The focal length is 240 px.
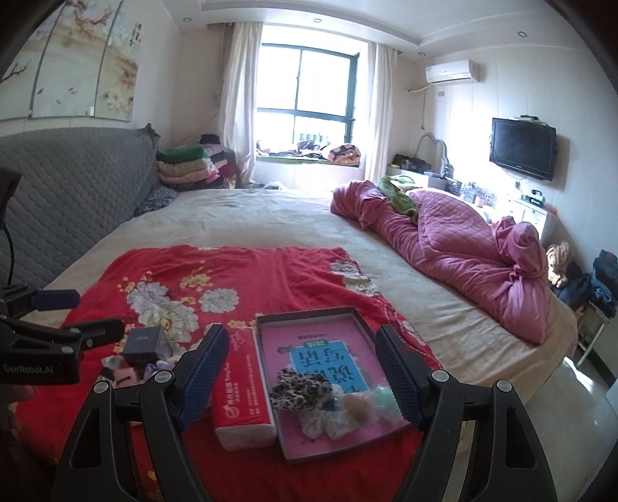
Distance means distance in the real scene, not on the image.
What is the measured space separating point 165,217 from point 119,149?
0.621 metres

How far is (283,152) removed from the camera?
120.08 inches

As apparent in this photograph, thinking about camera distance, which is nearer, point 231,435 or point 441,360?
point 231,435

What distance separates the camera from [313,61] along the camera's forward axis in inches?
107.80

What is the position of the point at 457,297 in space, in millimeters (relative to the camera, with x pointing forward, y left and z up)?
(639, -484, -106)

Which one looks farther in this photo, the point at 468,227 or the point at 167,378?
the point at 468,227

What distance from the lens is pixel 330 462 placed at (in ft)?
0.801

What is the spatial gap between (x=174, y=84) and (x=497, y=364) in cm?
362.8

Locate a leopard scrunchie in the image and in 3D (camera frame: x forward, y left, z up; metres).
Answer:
(302, 388), at (0.323, 0.003, -0.185)

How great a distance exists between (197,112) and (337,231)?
2.543m

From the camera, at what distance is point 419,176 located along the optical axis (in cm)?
247.8

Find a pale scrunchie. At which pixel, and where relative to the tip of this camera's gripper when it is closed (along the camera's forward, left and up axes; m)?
[329,425], offset (0.152, -0.034, -0.191)

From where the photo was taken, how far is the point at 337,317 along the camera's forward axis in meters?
0.530

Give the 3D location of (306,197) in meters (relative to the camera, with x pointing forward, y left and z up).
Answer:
(1.703, -0.012, 0.492)

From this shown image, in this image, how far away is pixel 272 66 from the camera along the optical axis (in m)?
2.668

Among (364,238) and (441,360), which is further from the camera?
(364,238)

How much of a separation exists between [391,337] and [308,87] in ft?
13.134

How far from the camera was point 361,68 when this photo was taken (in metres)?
2.744

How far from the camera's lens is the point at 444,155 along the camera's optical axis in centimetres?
247.6
